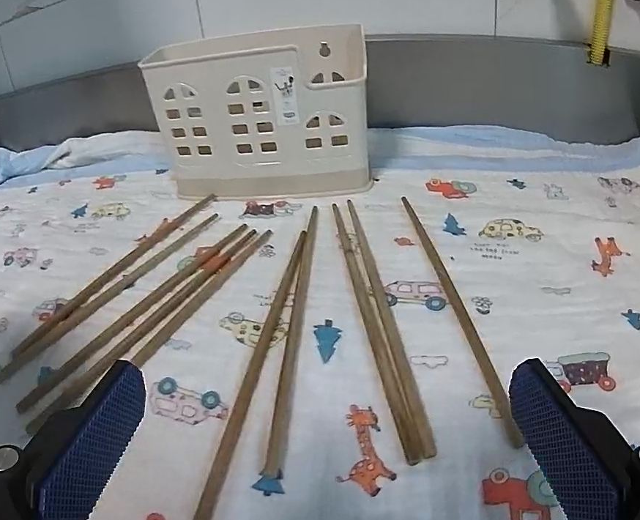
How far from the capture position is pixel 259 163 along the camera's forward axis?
1.302 ft

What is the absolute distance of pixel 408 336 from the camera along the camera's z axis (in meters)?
0.278

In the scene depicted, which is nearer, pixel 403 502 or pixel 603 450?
pixel 603 450

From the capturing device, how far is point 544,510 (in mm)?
178

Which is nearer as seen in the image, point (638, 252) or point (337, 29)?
point (638, 252)

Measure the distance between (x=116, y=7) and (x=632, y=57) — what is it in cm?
61.6

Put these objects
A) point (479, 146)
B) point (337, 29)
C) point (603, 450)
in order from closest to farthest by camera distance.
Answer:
point (603, 450) → point (337, 29) → point (479, 146)

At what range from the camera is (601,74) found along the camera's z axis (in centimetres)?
40.4

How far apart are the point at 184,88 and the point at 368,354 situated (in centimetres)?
26.3

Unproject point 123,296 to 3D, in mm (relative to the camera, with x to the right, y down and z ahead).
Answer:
(-156, 31, 334)

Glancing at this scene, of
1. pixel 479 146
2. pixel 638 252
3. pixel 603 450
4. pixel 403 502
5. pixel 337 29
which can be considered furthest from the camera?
pixel 479 146

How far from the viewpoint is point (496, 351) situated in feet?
0.850

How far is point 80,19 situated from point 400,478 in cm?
59.9

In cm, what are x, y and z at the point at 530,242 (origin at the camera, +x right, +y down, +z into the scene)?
(16.7, -1.3, 33.0)

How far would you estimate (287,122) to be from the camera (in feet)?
1.201

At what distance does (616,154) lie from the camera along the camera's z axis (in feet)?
1.376

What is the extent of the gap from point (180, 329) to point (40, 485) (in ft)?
0.811

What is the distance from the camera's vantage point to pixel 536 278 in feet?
0.985

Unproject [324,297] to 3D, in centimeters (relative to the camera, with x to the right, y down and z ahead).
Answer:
(0.3, 2.6, 31.2)

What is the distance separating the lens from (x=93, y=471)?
0.254ft

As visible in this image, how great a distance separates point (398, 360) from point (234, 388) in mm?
100

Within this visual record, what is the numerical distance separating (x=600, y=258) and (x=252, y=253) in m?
0.278

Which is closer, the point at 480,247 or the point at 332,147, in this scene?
the point at 480,247
